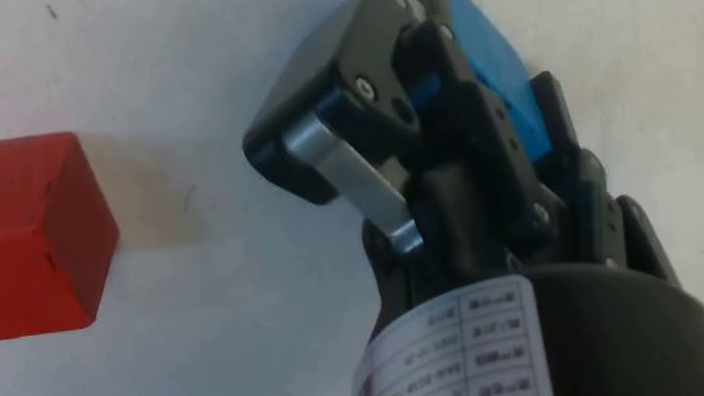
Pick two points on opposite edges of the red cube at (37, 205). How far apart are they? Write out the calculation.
Physical size ≈ 6.7 cm
Endpoints: (37, 136), (37, 333)
Size in the image = 333 - 136 = 197 px
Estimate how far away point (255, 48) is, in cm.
26.7
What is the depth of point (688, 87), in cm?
28.9
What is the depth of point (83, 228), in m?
0.279
